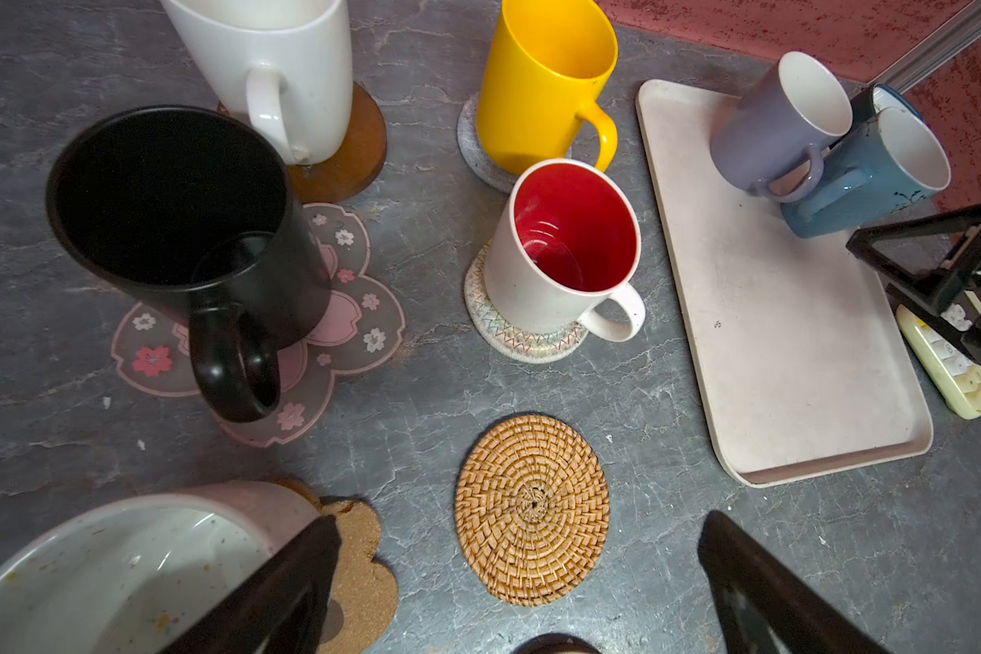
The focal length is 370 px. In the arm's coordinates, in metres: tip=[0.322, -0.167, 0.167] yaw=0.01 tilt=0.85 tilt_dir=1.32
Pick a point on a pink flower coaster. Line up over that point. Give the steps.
Pink flower coaster: at (357, 334)
Where the gripper would land: (448, 495)
Error right in the image ≈ -0.065 m
Error up in the image ≈ 0.094 m
Image right, in the arm's axes = (cos(yaw), sin(yaw)) = (cos(0.01), sin(0.01)) = (1.000, 0.010)
Image up, in the arm's axes = (-sin(yaw), cos(yaw)) = (-0.010, 1.000)
Move = error right · image right + error up · image up = -0.065 · (1.000, 0.010) + 0.094 · (-0.010, 1.000) = (-0.066, 0.093) m
Target = tip + move = (0.322, -0.167) + (-0.066, 0.093) = (0.256, -0.074) m
Distance to move = √((-0.066)² + 0.093²) = 0.114 m
Lined up before moving (within 0.02 m)? 0.114 ≥ 0.02, so no
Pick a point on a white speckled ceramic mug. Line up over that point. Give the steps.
White speckled ceramic mug: at (114, 582)
Where the gripper would land: (448, 495)
Error right in the image ≈ -0.149 m
Error up in the image ≈ -0.029 m
Image right, in the arm's axes = (cos(yaw), sin(yaw)) = (cos(0.01), sin(0.01)) = (1.000, 0.010)
Image up, in the arm's axes = (-sin(yaw), cos(yaw)) = (-0.010, 1.000)
Move = error right · image right + error up · image up = -0.149 · (1.000, 0.010) + (-0.029) · (-0.010, 1.000) = (-0.149, -0.030) m
Target = tip + move = (0.322, -0.167) + (-0.149, -0.030) = (0.173, -0.197) m
Distance to move = √((-0.149)² + (-0.030)²) = 0.152 m
Lined up before moving (within 0.02 m)? 0.152 ≥ 0.02, so no
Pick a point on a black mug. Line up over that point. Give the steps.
Black mug: at (172, 205)
Where the gripper would land: (448, 495)
Error right in the image ≈ -0.154 m
Error up in the image ≈ 0.136 m
Image right, in the arm's axes = (cos(yaw), sin(yaw)) = (cos(0.01), sin(0.01)) = (1.000, 0.010)
Image up, in the arm's axes = (-sin(yaw), cos(yaw)) = (-0.010, 1.000)
Move = error right · image right + error up · image up = -0.154 · (1.000, 0.010) + 0.136 · (-0.010, 1.000) = (-0.155, 0.134) m
Target = tip + move = (0.322, -0.167) + (-0.155, 0.134) = (0.167, -0.033) m
Distance to move = √((-0.155)² + 0.134²) = 0.205 m
Lined up before moving (within 0.02 m)? 0.205 ≥ 0.02, so no
